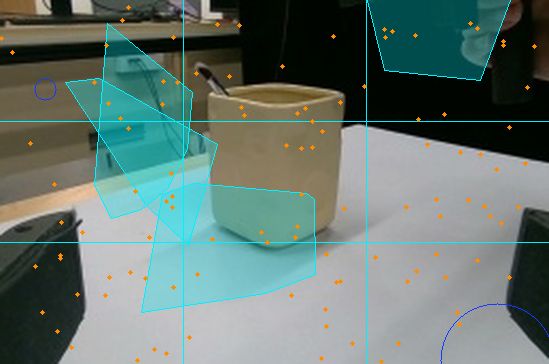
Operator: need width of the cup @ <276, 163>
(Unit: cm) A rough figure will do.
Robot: 10 centimeters.
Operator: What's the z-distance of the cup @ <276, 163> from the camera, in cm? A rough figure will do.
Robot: 31 centimeters.
